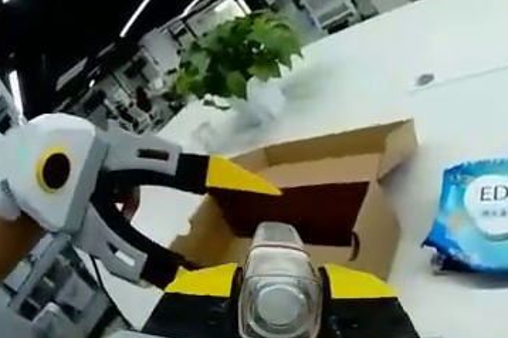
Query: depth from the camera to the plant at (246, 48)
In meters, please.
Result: ~0.738 meters
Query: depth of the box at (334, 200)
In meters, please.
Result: ~0.324 meters
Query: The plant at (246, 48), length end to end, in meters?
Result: ~0.341 meters
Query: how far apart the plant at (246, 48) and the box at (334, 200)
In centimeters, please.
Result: ~52.0 centimeters
